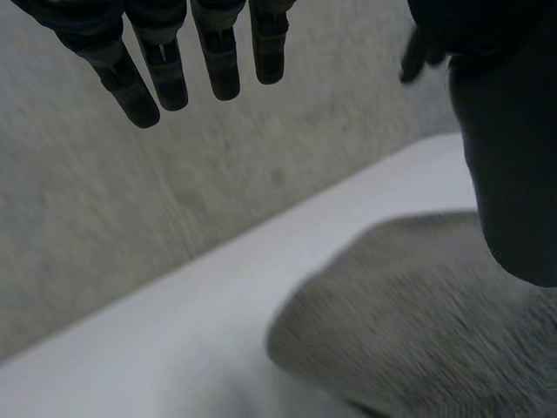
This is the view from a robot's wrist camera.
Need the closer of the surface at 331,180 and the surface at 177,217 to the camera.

the surface at 177,217

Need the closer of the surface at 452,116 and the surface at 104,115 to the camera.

the surface at 104,115

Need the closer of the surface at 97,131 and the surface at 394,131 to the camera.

the surface at 97,131

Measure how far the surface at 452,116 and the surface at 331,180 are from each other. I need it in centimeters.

46.0 cm

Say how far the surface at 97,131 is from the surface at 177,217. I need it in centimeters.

18.5 cm

